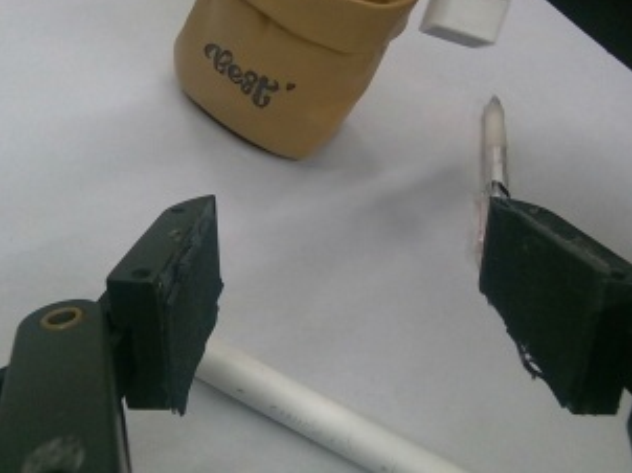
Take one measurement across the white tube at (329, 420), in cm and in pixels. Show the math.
Actual size ≈ 1.2 cm
Edges: (318, 441), (338, 404)
Size in the image = √((338 − 318)² + (441 − 404)²) = 42 px
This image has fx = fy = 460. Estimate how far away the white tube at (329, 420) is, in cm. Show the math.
Distance = focal length × actual size / size in the image = 460 × 1.2 / 42 = 13.1 cm
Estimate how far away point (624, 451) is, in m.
0.171
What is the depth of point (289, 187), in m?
0.194
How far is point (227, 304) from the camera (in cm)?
15.4
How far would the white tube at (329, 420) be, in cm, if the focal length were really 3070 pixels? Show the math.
Distance = focal length × actual size / size in the image = 3070 × 1.2 / 42 = 87.7 cm
